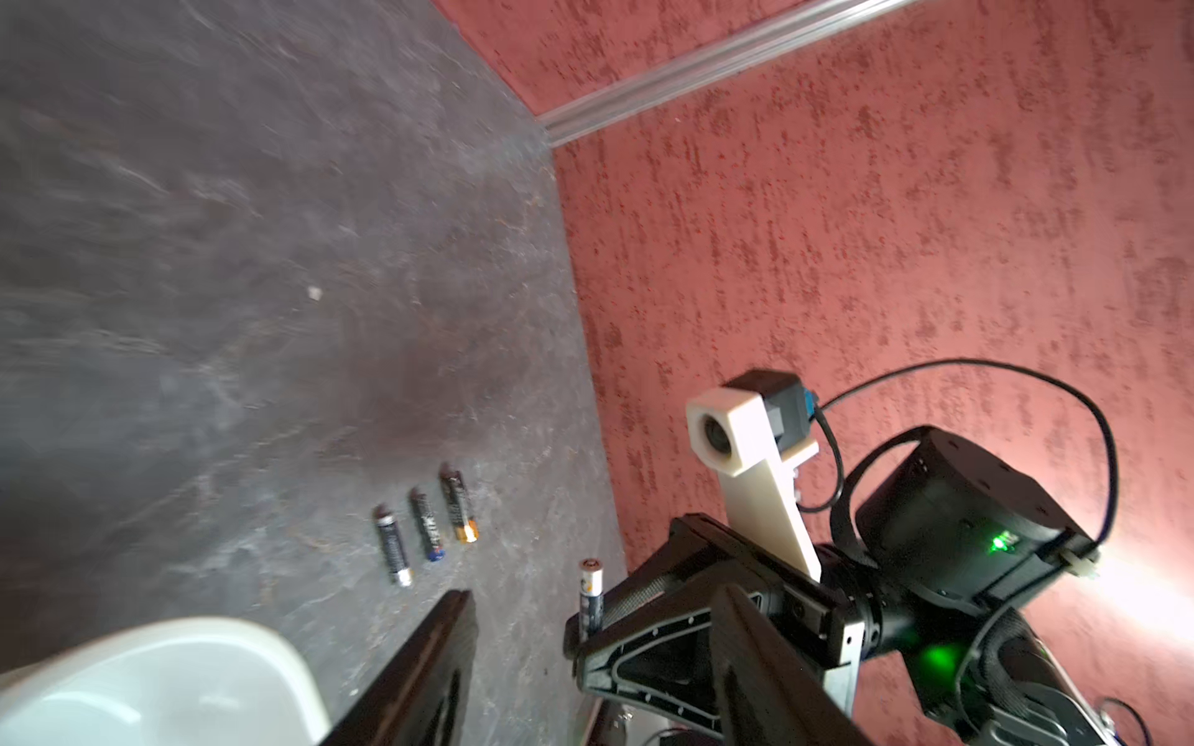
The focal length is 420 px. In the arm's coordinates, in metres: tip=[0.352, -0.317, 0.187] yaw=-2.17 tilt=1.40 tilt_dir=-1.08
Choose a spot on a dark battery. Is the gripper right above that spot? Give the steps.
Dark battery: at (458, 498)
Spot straight below the gripper: (261, 623)
Offset right in the picture ≈ 0.151 m
Offset up in the picture ≈ 0.087 m
Picture right, in the arm's axes = (cos(yaw), sin(yaw)) = (cos(-2.17), sin(-2.17)) = (-0.564, -0.826)
Picture up, in the arm's axes = (-sin(yaw), cos(yaw)) = (0.826, -0.564)
Move = offset right * picture right + offset up * picture up = 0.151 * (-0.564, -0.826) + 0.087 * (0.826, -0.564) = (-0.013, -0.174) m
Target = tip + move = (0.352, -0.317) + (-0.013, -0.174) = (0.339, -0.491) m
Length of the move = sqrt((-0.013)^2 + (-0.174)^2) = 0.174 m
Lined up (within 0.02 m)? 0.174 >= 0.02, so no
